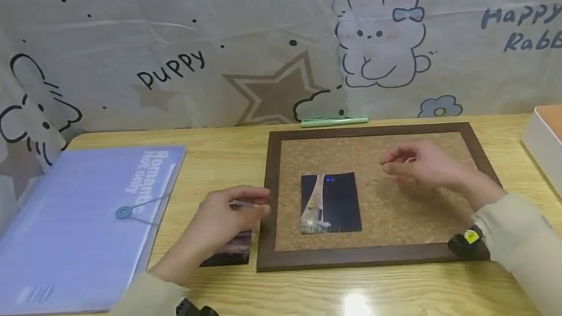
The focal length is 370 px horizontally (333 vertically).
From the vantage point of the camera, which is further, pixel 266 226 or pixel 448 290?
pixel 266 226

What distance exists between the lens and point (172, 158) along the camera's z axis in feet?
2.424

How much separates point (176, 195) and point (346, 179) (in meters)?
0.292

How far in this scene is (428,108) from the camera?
73.3 cm

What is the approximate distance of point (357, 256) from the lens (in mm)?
553

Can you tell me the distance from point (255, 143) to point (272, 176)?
0.352ft

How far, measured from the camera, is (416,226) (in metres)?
0.571

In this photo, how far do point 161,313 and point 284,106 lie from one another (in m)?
0.449

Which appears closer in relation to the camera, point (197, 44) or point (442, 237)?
point (442, 237)

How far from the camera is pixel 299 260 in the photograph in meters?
0.564

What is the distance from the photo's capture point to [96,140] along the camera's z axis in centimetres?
82.2

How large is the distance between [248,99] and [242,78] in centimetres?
5.5

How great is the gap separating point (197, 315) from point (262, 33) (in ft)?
1.511

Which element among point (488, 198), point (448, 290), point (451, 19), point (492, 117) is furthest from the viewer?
point (492, 117)

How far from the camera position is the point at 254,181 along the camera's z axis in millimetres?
668

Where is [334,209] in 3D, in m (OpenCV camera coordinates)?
(0.086, 0.092, 0.609)

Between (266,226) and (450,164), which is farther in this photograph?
(266,226)

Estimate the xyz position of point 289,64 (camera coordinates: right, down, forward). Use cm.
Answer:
(1.6, -18.9, 66.3)

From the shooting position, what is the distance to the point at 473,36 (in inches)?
23.39

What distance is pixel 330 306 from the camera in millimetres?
522

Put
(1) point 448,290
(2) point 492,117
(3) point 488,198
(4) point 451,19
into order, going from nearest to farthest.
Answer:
(3) point 488,198 < (1) point 448,290 < (4) point 451,19 < (2) point 492,117

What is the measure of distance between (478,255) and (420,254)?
3.43 inches

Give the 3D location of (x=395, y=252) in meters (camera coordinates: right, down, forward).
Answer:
(0.168, 0.153, 0.549)
